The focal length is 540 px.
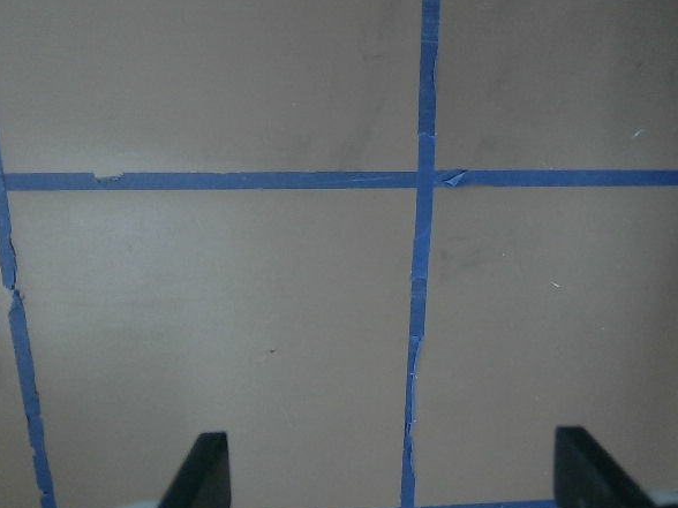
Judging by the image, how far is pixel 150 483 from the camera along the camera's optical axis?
358 mm

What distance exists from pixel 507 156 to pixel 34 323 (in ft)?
0.977

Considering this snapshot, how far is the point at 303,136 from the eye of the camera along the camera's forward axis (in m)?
0.302

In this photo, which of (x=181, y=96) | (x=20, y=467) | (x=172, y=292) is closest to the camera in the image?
(x=181, y=96)

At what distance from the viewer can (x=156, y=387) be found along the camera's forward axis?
0.339 metres

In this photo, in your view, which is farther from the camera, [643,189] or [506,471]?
[506,471]

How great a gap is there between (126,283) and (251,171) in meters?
0.101

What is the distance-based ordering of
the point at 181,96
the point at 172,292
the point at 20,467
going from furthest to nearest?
the point at 20,467 > the point at 172,292 > the point at 181,96

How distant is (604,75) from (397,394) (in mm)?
231

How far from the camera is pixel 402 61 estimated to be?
0.964 feet

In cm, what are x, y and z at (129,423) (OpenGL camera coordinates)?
(-13.4, -10.8, -34.4)

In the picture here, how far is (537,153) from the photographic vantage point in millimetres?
312

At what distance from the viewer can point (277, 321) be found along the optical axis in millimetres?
331

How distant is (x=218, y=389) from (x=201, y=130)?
0.161 m

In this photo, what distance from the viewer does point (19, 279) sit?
0.314 meters

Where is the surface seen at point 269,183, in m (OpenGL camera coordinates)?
(-0.040, 0.040, -0.308)

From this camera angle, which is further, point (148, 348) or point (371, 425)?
point (371, 425)

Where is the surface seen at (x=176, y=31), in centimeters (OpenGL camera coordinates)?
(-8.5, 11.8, -28.3)

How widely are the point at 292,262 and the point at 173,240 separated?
0.070 metres

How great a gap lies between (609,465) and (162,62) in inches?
10.74

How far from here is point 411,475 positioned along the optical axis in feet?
1.213

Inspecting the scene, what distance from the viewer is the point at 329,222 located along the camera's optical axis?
12.45 inches
